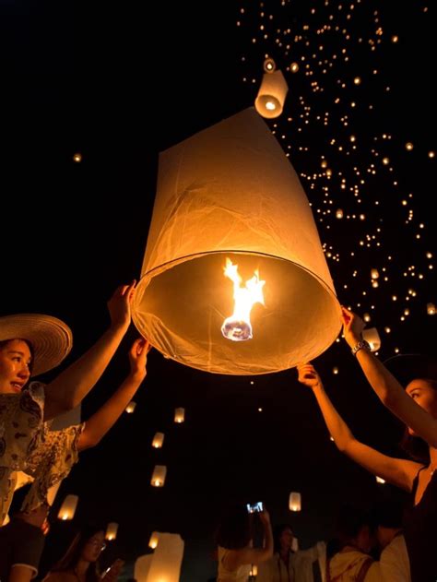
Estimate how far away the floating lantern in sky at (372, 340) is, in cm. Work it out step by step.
Endpoints: (367, 328), (377, 351)
True span ≈ 22.1 cm
Apparent span = sqrt((377 - 367)^2 + (351 - 328)^2) = 25 px
Focal length ≈ 440 px
Distance = focal length * true span / apparent span = 440 * 22.1 / 25 = 389.0 cm
